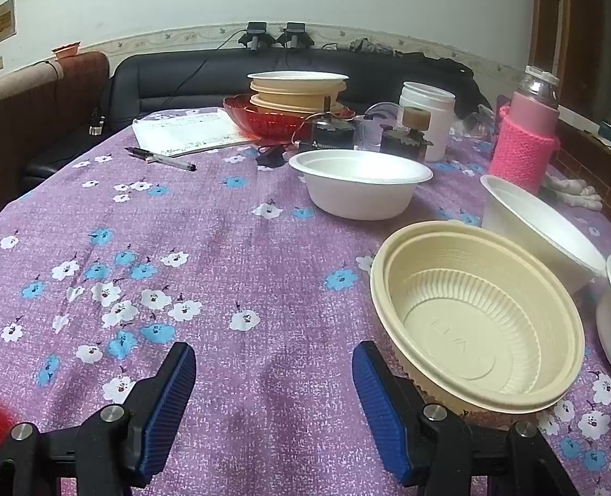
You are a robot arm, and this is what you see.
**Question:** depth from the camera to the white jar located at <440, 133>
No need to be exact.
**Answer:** 43 centimeters

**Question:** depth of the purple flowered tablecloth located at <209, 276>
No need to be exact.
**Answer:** 23 centimeters

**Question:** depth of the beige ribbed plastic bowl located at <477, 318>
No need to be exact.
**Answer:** 21 centimeters

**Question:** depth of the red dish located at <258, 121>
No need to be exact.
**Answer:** 42 centimeters

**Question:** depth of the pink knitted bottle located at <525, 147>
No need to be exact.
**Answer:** 33 centimeters

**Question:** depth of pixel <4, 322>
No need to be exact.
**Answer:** 16 centimeters

